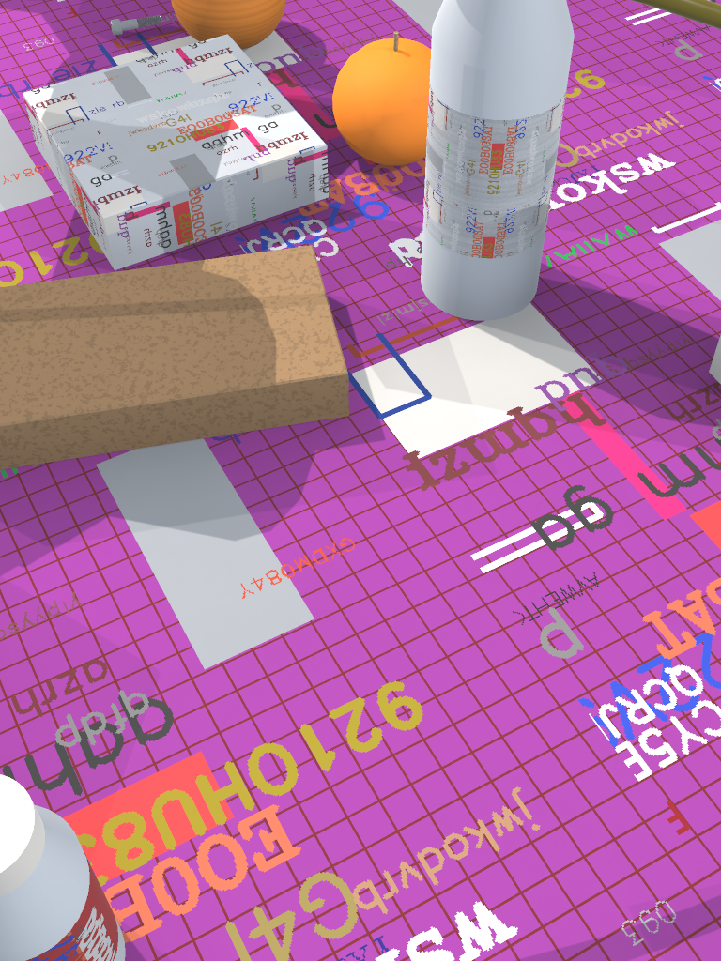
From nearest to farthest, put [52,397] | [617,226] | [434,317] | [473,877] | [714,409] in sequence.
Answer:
1. [473,877]
2. [52,397]
3. [714,409]
4. [434,317]
5. [617,226]

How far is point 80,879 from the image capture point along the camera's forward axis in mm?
334

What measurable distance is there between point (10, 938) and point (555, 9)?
0.39 meters

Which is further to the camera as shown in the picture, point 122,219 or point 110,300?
point 122,219

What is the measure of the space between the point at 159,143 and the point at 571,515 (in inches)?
11.75

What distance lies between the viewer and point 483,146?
0.51m

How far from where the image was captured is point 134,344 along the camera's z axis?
0.54 meters

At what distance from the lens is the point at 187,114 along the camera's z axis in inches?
25.25

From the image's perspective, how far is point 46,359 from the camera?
1.746 feet

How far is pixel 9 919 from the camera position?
31.7 centimetres

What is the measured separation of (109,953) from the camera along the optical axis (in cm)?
37.3

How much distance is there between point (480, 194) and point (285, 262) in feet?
0.33

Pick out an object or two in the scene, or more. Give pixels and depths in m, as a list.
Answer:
- box [176,148]: 0.622 m

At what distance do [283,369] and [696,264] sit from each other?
23.5cm

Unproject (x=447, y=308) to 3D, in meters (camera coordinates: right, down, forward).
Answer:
(0.043, -0.086, 0.591)

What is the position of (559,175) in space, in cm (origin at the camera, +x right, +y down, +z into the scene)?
(11.2, -17.1, 66.4)

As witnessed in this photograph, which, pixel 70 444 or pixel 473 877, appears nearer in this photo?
pixel 473 877

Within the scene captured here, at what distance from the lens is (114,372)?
1.730ft
